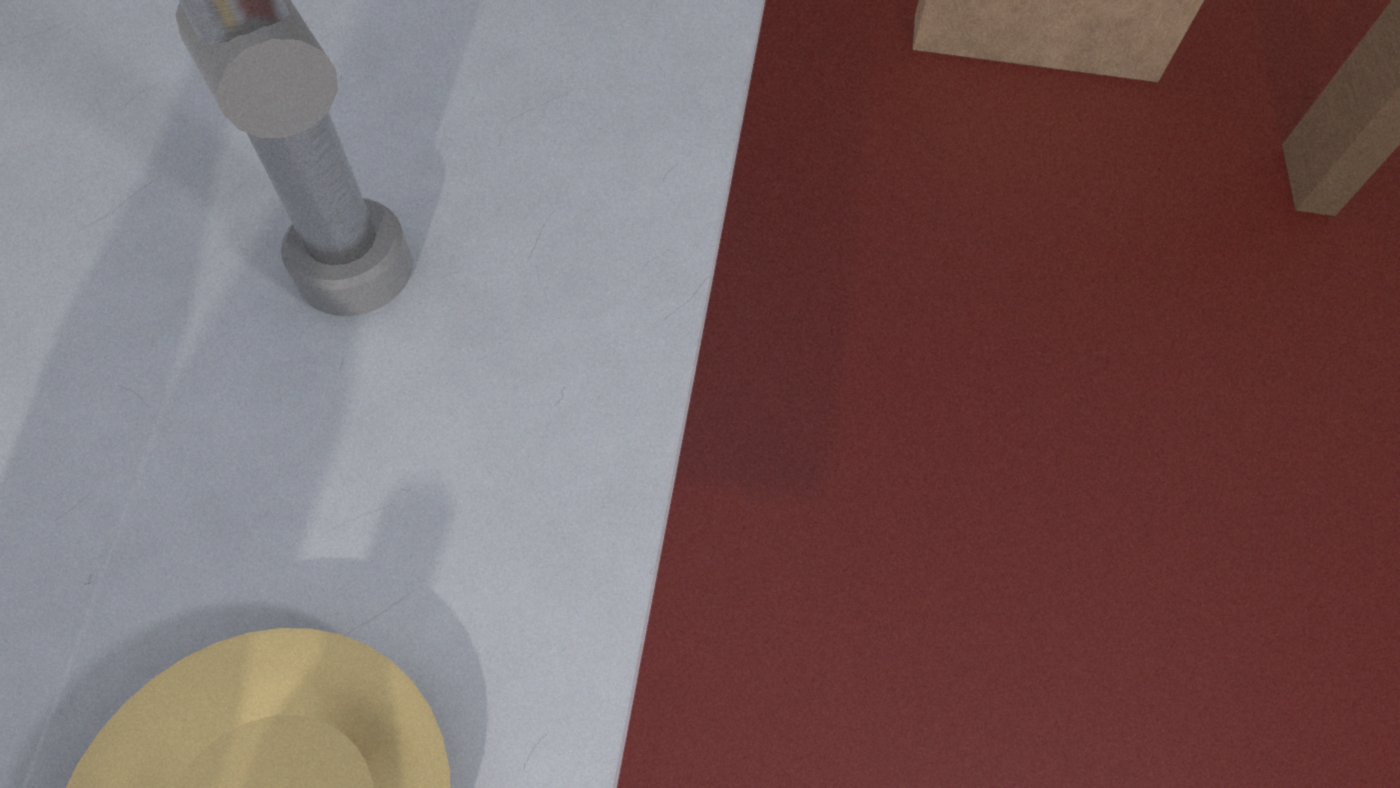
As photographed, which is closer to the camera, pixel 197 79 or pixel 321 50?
pixel 321 50

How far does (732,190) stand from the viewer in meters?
1.747

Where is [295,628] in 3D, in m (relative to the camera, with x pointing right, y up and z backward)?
(-0.202, -0.117, -0.481)

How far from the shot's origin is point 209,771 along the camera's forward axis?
462 mm

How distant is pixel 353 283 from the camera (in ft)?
1.887

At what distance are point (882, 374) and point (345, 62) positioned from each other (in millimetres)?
1033

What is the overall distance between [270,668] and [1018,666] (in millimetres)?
1095

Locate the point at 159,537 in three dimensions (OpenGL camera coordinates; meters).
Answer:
(-0.294, -0.078, -0.525)

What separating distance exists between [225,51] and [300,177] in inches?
3.45

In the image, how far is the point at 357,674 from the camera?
0.476m

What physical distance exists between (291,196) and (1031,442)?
1.238 m

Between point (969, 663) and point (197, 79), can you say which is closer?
point (197, 79)

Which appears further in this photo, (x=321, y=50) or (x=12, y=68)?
(x=12, y=68)

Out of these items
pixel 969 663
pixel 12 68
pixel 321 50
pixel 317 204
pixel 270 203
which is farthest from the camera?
pixel 969 663

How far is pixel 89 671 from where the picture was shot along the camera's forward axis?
0.488 metres

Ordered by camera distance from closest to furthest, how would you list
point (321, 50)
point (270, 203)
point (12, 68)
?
point (321, 50)
point (270, 203)
point (12, 68)

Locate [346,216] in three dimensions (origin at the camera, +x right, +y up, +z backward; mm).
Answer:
(-202, 101, -552)

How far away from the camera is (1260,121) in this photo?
188.0 centimetres

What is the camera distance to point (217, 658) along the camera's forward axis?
474mm

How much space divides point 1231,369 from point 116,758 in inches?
63.96

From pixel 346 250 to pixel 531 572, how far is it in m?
0.222

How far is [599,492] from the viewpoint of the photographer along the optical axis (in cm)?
54.7

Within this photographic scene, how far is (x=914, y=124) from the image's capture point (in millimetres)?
1846
